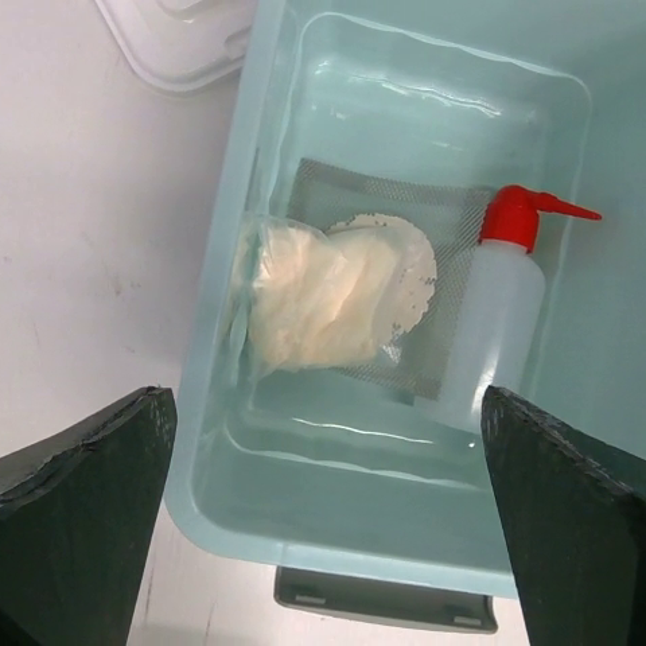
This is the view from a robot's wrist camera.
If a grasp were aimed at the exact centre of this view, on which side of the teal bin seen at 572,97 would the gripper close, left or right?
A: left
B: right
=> A
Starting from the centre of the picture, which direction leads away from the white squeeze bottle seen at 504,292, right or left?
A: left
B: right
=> A
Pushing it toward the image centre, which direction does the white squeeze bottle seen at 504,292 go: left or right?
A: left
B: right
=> A
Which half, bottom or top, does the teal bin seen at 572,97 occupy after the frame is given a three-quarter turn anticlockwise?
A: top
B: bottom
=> B
